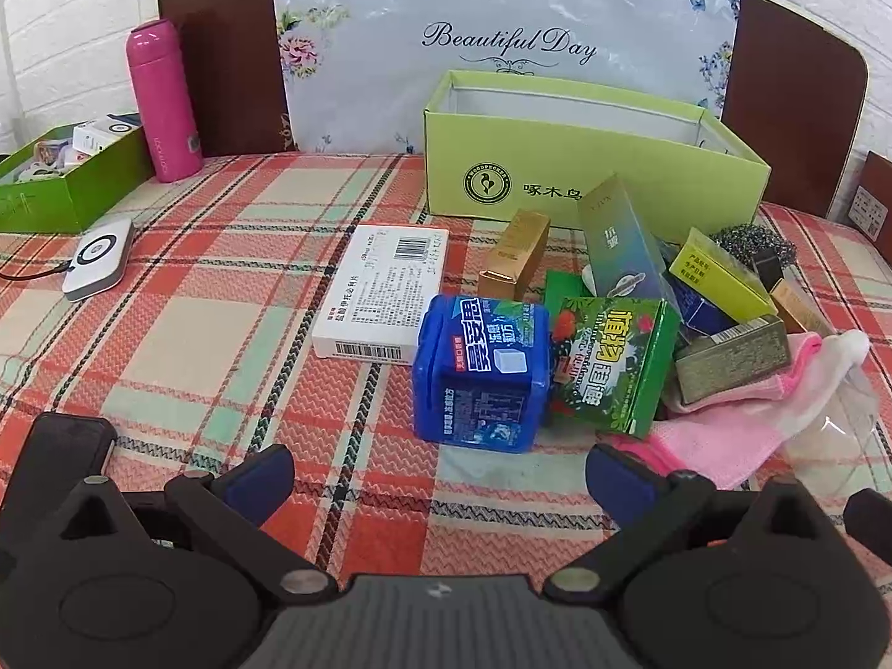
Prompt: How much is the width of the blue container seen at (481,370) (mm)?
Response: 56 millimetres

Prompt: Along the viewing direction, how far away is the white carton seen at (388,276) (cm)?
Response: 28.1 centimetres

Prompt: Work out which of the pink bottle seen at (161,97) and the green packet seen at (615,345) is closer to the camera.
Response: the green packet

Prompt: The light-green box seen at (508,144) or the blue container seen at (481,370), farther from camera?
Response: the light-green box

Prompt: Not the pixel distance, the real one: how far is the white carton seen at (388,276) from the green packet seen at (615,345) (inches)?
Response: 5.7 inches

